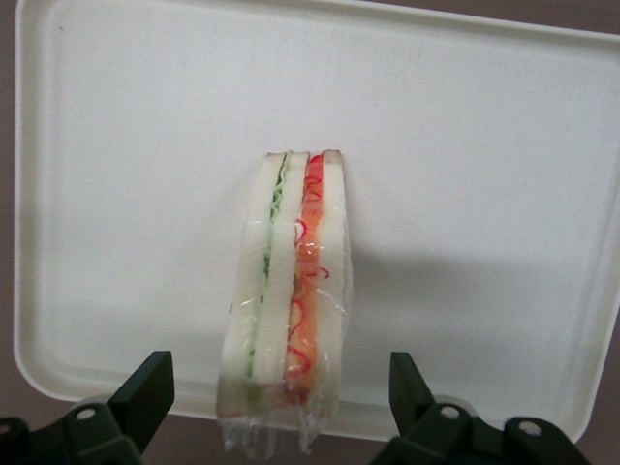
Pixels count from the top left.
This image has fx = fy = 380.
how far is the point at (x=580, y=249) from the point at (x=447, y=108) in real life
Measure in inches. Number only.
4.9
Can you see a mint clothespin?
No
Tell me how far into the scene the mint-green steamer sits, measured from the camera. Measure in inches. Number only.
Not visible
Locate a sandwich with one point.
(x=291, y=281)
